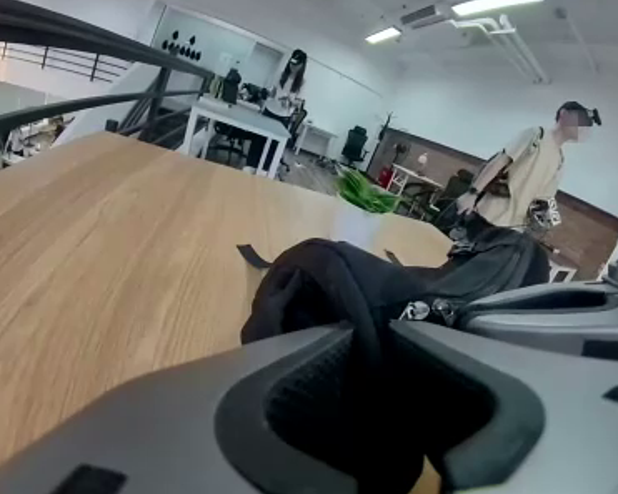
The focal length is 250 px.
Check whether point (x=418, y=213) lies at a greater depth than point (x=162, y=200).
yes

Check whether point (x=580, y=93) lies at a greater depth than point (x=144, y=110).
no

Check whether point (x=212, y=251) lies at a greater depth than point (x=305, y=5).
no

